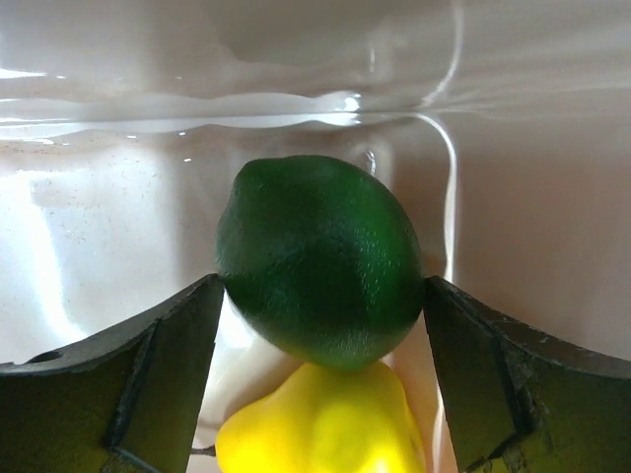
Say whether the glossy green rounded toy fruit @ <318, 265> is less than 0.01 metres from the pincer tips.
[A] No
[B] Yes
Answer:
A
